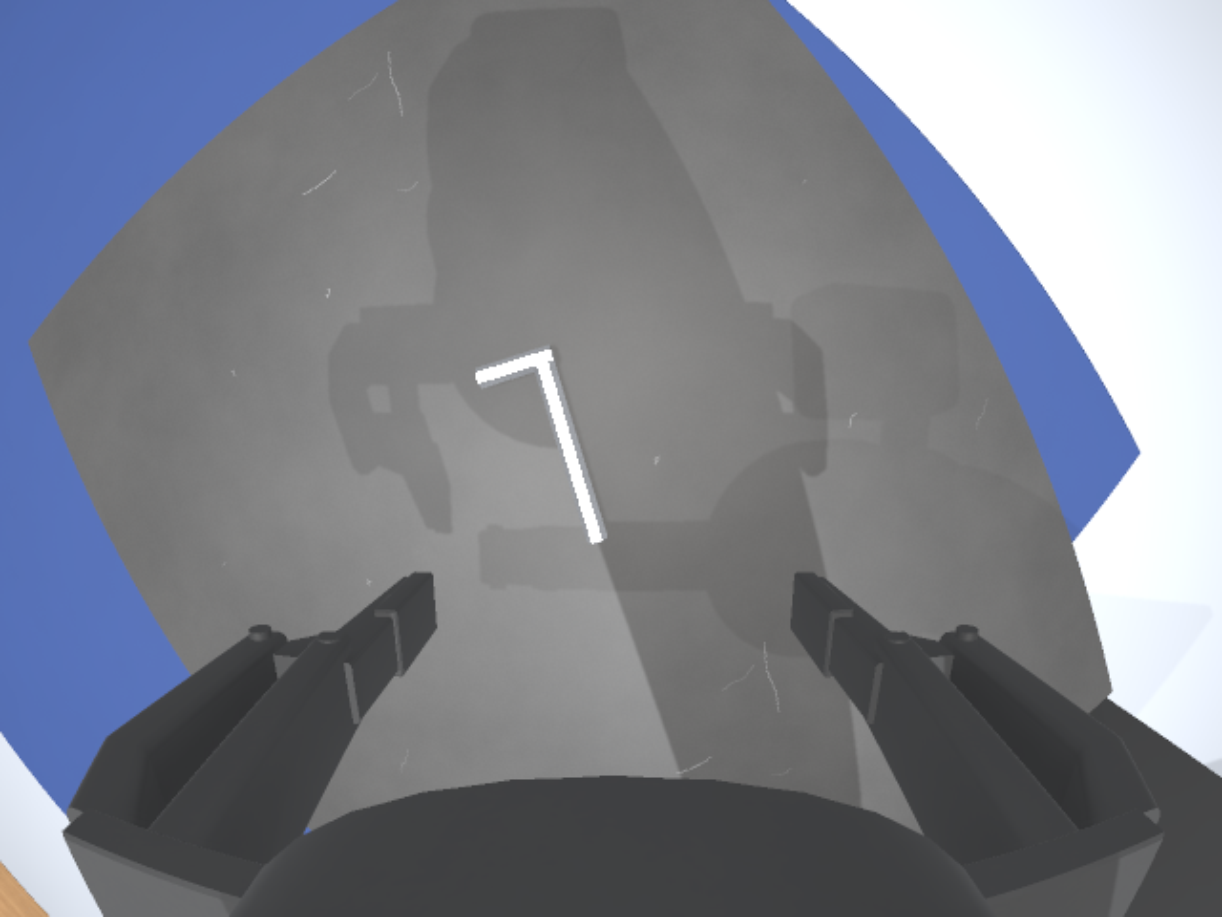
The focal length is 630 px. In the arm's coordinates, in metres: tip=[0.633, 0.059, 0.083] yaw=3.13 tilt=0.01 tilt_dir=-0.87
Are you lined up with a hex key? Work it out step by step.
Hex key: at (560, 428)
Spot straight below the gripper: (614, 563)
Gap right in the image ≈ -0.015 m
Gap up in the image ≈ 0.041 m
Image right, in the arm's axes = (cos(yaw), sin(yaw)) = (cos(3.13), sin(3.13)) = (-1.000, 0.012)
Image up, in the arm's axes = (-sin(yaw), cos(yaw)) = (-0.012, -1.000)
Move = gap right × image right + gap up × image up = -0.015 × (-1.000, 0.012) + 0.041 × (-0.012, -1.000) = (0.015, -0.041) m
Goal = tip + move = (0.633, 0.059) + (0.015, -0.041) = (0.648, 0.018) m
Length of the move = √(0.015² + (-0.041)²) = 0.044 m
Lined up (within 0.02 m)? 0.044 ≥ 0.02, so no
